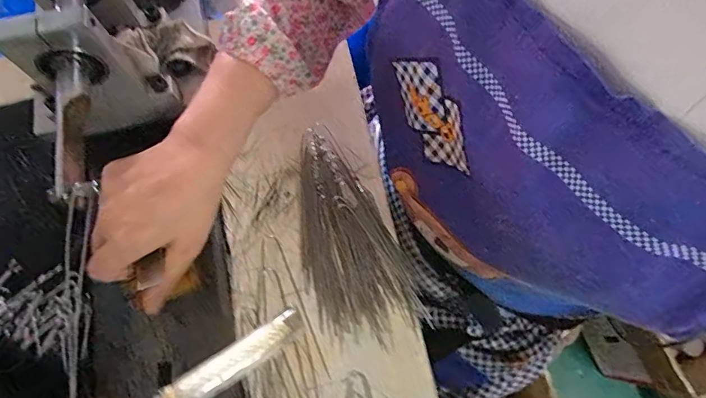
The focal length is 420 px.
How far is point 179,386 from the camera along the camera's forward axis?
235 mm

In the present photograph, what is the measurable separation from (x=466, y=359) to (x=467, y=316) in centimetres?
5.2

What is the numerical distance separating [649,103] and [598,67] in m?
0.023

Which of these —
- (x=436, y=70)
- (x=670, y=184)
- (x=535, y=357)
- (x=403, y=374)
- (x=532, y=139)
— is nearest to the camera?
(x=670, y=184)

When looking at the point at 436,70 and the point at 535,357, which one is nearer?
the point at 436,70

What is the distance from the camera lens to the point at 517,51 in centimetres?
19.0

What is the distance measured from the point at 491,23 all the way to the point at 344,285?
0.259 m

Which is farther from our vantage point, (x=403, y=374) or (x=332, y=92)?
(x=332, y=92)

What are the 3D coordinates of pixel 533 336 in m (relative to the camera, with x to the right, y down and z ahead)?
(0.180, 0.137, 0.420)

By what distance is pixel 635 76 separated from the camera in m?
0.161

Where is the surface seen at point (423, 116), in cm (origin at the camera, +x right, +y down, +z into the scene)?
(4.4, -5.2, 26.3)

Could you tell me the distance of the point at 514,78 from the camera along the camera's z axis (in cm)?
19.5

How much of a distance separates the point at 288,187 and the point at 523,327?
0.272 m

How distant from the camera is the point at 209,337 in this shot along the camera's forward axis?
0.367 meters

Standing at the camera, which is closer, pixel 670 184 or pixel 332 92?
pixel 670 184

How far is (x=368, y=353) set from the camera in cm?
36.8

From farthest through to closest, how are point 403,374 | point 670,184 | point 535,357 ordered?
point 535,357 → point 403,374 → point 670,184

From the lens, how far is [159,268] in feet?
1.042

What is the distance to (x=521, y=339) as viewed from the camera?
418 millimetres

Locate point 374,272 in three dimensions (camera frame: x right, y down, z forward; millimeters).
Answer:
(19, 68, 388)

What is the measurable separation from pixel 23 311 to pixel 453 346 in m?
0.388

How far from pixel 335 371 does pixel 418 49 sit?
0.272 m

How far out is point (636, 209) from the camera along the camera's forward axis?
176 mm
